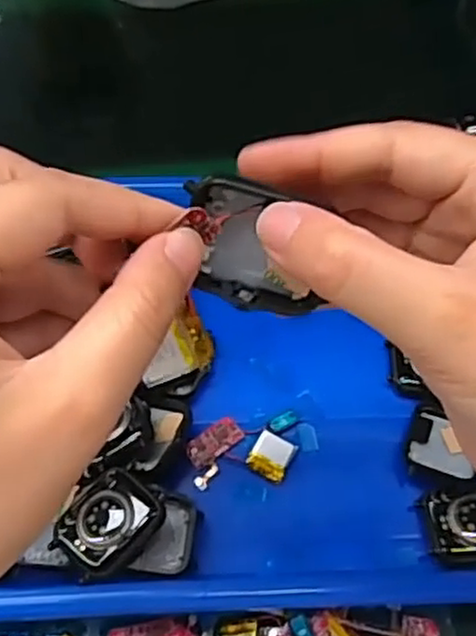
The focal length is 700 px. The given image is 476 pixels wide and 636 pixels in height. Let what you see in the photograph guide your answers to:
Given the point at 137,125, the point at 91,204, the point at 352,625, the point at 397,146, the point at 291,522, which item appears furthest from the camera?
the point at 137,125

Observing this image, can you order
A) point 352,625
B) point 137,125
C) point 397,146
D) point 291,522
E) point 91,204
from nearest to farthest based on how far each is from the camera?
point 91,204, point 397,146, point 352,625, point 291,522, point 137,125

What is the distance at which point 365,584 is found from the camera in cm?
32.0

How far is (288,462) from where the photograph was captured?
0.340 metres

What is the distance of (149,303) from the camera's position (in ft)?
0.529

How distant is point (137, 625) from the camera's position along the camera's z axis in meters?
0.305

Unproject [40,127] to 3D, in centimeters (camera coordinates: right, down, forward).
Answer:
(-33.3, -32.1, 116.9)

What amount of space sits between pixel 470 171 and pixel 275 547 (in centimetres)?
20.8

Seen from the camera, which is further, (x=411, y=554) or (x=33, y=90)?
(x=33, y=90)

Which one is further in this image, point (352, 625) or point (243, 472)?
point (243, 472)

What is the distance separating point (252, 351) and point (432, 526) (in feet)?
0.404

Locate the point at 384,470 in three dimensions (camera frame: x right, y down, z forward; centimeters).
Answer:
(7.1, 7.3, 33.7)

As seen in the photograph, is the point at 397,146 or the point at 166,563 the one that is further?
the point at 166,563

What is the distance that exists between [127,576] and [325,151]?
20.1cm

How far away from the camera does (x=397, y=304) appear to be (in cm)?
16.4

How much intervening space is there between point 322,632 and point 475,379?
173 mm

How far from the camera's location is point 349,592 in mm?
319

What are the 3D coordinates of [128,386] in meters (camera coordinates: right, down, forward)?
(-0.025, 0.015, 0.157)

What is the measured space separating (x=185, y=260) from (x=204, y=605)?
0.195m

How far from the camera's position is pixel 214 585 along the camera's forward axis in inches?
12.36

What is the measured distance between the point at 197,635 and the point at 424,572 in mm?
105

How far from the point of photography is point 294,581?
0.320 metres

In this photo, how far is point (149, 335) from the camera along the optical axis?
16.1cm
